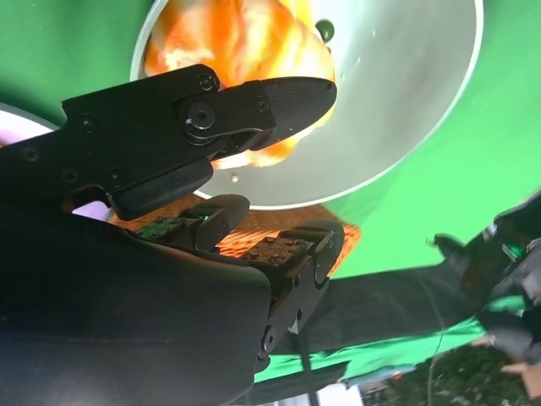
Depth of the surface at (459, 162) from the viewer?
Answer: approximately 44.1 cm
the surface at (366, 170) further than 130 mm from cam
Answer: yes
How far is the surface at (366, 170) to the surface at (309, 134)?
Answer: approximately 6.0 cm
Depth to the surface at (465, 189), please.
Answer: approximately 50.1 cm
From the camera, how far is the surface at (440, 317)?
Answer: approximately 101.0 cm
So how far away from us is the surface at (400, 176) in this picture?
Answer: approximately 44.1 cm
